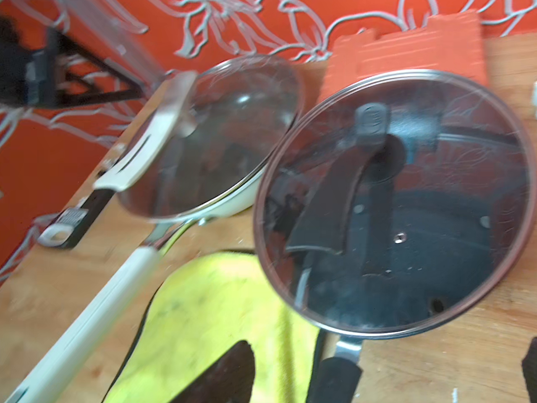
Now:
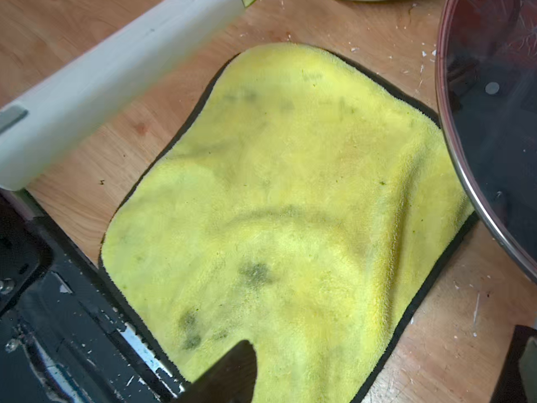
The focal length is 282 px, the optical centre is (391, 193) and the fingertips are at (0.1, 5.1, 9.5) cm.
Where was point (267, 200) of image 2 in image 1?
[195, 374]
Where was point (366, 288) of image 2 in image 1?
[270, 402]
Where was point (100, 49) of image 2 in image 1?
[68, 332]
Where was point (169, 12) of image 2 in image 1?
[112, 286]
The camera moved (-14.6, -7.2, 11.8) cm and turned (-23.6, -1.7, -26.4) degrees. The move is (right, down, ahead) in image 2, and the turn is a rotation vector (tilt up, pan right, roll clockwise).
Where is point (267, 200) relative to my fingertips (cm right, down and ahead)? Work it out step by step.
Match in image 1: (195, 374)
Lens distortion: small
Without the rotation = (195, 374) rotated by (23.6, 1.7, 26.4) degrees = (196, 153)
Disparity in x = 196 - 267 = -71 px
Pixels from centre = 196 - 391 = -195 px
Depth = (focal length * move right - pixels from centre * move ahead) / disparity = (282 * (-14.6) - (-195) * 11.8) / (-71) = (-4117.2 - (-2301)) / (-71) = -1816.2 / (-71) = 25.6 cm
Right of the camera = (x - centre x) * depth / focal length = (267 - 391) * 25.6 / 282 = -11.3 cm
Down from the camera = (y - centre y) * depth / focal length = (200 - 193) * 25.6 / 282 = 0.6 cm
Offset = (right, down, depth) - fingertips = (-11.3, 0.6, 25.6) - (0.1, 5.1, 9.5) = (-11.4, -4.5, 16.1) cm
Between the fingers? no
